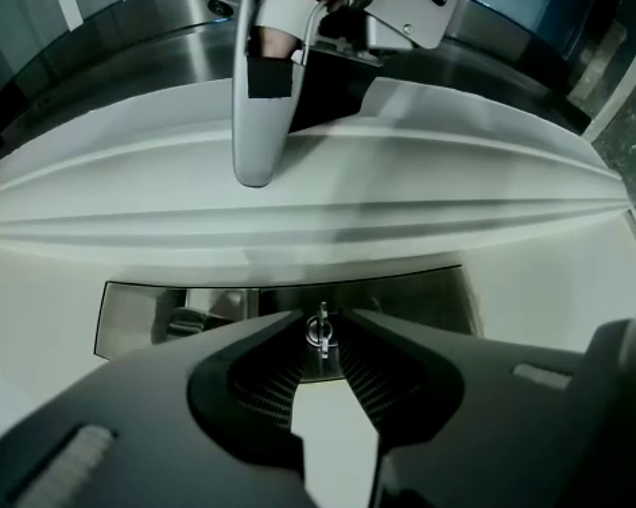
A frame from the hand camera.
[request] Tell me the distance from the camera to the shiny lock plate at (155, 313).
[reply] Roughly 138 millimeters
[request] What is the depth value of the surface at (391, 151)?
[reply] Roughly 151 millimeters
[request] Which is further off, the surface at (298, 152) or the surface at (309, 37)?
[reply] The surface at (298, 152)
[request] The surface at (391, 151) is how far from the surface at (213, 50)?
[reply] Roughly 303 millimeters
